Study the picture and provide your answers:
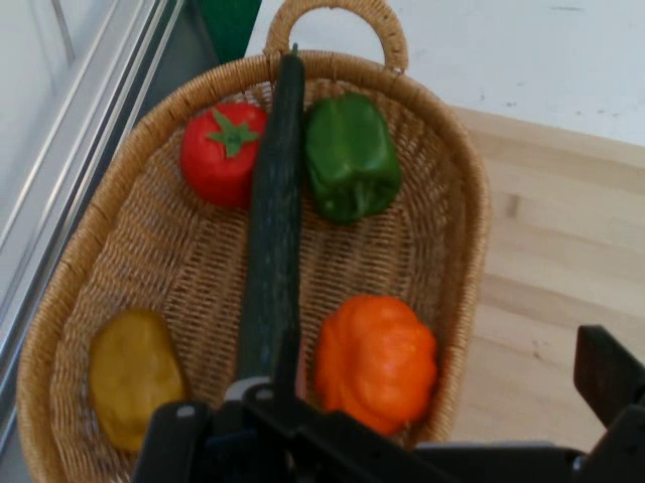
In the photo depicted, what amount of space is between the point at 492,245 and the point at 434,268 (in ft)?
0.173

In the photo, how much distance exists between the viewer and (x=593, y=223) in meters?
0.452

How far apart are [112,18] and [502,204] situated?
460 mm

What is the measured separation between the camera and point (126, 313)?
0.398 metres

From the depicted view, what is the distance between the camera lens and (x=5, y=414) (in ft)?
1.527

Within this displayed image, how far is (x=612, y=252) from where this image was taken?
441 mm

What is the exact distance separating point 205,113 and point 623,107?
1.123 feet

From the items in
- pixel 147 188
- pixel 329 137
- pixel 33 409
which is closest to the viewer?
pixel 33 409

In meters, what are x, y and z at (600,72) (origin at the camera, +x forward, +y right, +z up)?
(0.530, 0.238, 0.145)

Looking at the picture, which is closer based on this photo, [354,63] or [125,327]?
[125,327]

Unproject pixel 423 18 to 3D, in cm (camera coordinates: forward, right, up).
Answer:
(58.4, 9.6, 21.2)

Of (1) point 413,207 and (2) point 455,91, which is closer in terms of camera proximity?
(1) point 413,207

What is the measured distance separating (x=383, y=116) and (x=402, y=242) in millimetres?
93

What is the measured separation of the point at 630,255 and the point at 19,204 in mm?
500

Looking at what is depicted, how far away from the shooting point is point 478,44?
56.0 cm

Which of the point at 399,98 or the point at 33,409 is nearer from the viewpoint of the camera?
the point at 33,409

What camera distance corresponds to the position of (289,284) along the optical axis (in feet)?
1.233

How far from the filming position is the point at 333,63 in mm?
455

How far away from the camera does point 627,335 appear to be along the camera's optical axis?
1.361ft

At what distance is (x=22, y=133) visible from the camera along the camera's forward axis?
0.569m

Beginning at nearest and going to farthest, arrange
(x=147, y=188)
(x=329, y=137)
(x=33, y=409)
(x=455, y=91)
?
(x=33, y=409) → (x=329, y=137) → (x=147, y=188) → (x=455, y=91)

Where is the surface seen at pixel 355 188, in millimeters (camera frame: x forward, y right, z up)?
(425, 22, 37)

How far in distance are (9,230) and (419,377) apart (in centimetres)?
38.2
